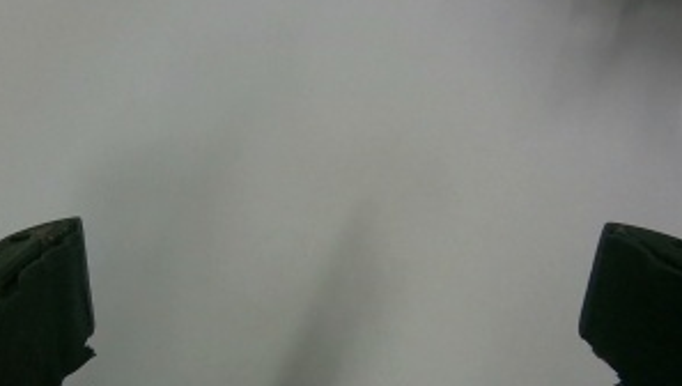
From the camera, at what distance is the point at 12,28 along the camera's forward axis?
0.225 metres

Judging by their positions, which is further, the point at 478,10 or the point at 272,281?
the point at 478,10

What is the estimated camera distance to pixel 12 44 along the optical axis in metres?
0.221

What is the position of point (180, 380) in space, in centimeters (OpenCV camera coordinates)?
(-5.8, 6.8, 17.2)

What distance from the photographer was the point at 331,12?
0.262 metres

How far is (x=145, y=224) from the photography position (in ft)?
0.640

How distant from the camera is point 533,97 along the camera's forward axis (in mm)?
259

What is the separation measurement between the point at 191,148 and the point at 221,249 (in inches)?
1.93

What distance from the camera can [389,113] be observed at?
0.787 ft

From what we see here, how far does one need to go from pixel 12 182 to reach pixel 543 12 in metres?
0.278

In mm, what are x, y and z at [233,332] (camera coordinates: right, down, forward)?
(-41, 53, 183)

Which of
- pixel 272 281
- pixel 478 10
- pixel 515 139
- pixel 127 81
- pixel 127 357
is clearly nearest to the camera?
pixel 127 357

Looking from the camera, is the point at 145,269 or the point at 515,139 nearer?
the point at 145,269

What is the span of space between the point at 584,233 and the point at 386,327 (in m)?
0.101

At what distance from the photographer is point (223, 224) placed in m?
0.201

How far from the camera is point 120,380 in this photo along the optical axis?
168mm

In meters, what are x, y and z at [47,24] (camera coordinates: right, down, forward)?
(-0.142, -0.082, 0.230)

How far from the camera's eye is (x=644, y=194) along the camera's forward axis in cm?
24.3

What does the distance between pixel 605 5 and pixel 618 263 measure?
0.852 ft

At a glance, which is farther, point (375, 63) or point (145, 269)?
point (375, 63)

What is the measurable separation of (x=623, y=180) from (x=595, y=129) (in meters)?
0.028

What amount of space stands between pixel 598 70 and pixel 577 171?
0.066 meters

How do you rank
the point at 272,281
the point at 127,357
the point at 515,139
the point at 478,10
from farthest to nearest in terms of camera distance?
the point at 478,10 > the point at 515,139 > the point at 272,281 > the point at 127,357
